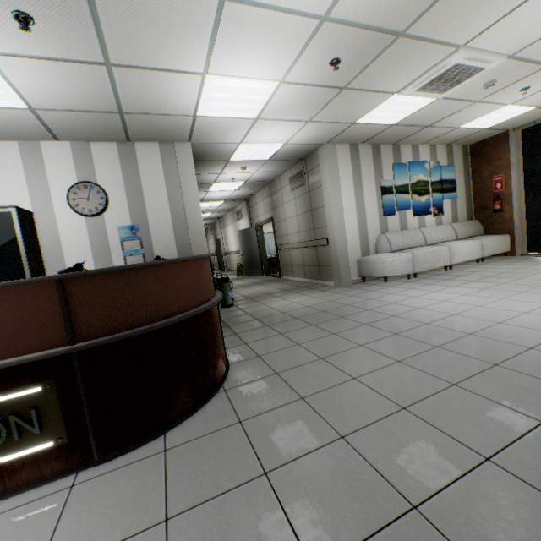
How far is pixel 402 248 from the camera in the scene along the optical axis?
6.73 metres

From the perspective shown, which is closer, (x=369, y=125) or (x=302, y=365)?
(x=302, y=365)

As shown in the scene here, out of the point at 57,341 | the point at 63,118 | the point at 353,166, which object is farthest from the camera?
the point at 353,166

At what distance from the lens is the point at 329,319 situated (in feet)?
13.0

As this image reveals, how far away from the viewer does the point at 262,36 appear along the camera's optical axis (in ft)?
8.97

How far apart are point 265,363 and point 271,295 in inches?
150

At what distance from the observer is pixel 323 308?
15.2 feet

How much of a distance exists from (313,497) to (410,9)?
4.06 metres

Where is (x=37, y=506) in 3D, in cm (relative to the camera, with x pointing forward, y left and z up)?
(144, 124, -126)

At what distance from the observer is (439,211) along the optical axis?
7551 millimetres

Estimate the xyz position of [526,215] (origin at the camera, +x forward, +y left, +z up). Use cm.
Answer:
(713, -674, 144)

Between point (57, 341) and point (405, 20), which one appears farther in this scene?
point (405, 20)

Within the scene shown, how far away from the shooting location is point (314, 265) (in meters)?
7.40

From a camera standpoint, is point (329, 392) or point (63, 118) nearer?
point (329, 392)

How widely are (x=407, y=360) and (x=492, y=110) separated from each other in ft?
19.9

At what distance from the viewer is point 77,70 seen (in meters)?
2.84

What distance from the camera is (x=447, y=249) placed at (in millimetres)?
6469

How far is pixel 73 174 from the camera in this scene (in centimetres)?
439

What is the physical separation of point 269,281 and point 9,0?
7.90 meters

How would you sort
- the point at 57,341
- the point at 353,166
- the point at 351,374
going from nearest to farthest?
the point at 57,341
the point at 351,374
the point at 353,166

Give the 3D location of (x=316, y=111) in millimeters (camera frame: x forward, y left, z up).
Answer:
(4488, -764, 2644)

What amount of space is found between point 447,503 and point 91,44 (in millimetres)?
4192

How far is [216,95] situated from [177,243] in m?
2.53
